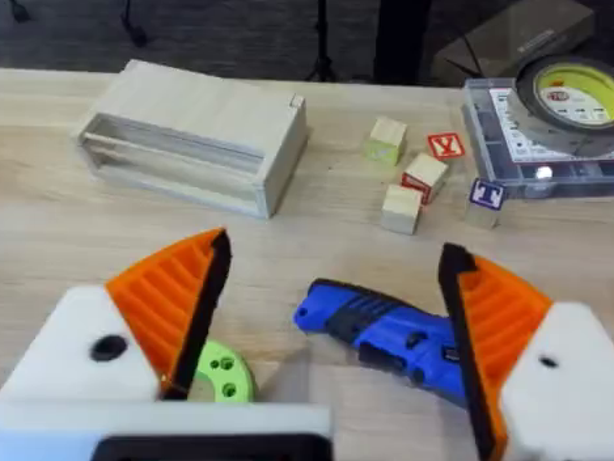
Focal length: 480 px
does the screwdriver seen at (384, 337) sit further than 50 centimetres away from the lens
Nope.
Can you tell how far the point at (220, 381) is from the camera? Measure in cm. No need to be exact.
34 centimetres.
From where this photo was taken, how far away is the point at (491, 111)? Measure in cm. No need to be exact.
46 centimetres.
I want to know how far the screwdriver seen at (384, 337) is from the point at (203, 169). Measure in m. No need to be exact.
0.22 metres.
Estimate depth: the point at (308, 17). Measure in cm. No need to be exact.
205 centimetres.
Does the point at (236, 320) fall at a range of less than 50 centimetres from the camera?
Yep.
